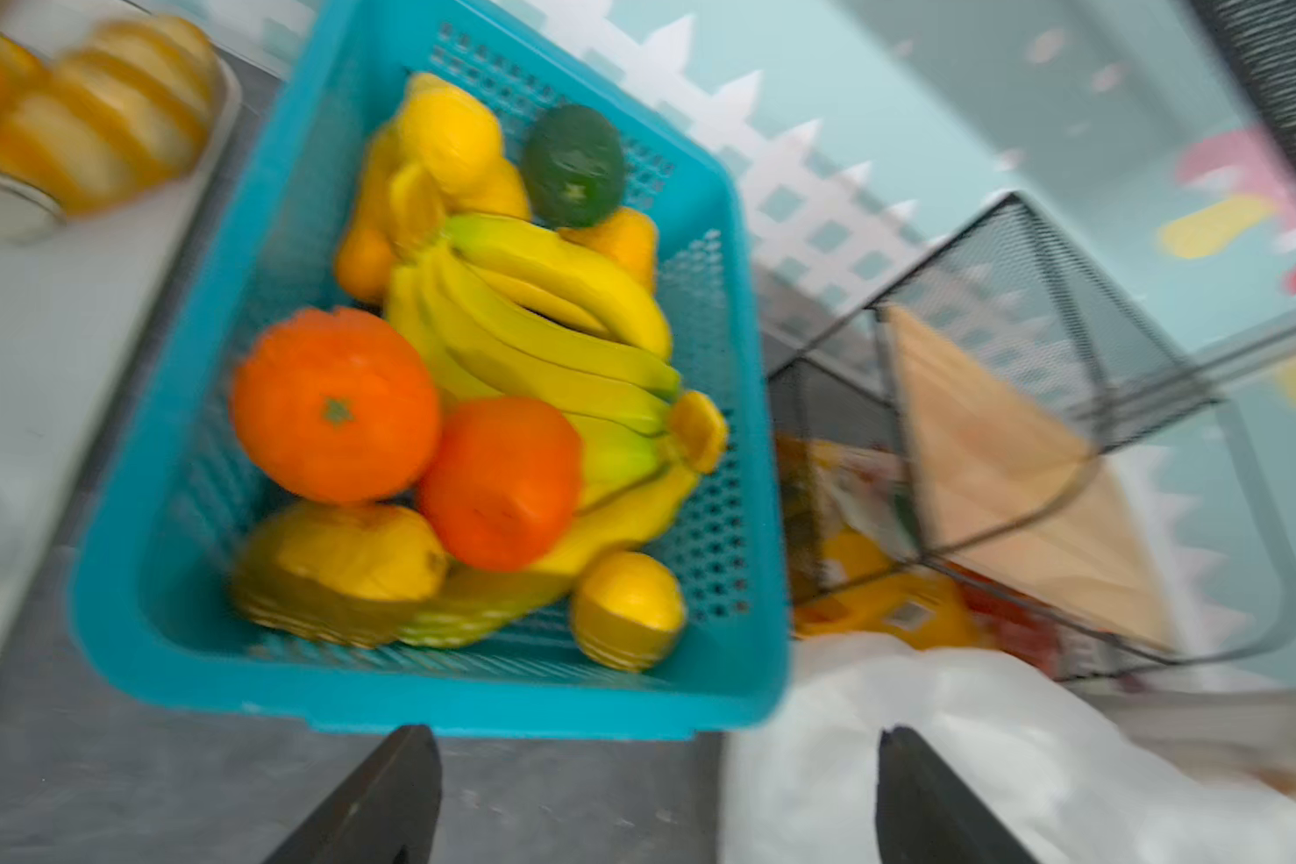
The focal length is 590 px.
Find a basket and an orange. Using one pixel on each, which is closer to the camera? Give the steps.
Basket: pixel (160, 629), depth: about 16.3 cm
Orange: pixel (504, 475), depth: about 24.1 cm
Depths: 16.3 < 24.1
Closer: basket
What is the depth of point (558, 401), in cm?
32.8
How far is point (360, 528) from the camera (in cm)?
22.4
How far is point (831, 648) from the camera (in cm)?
29.0
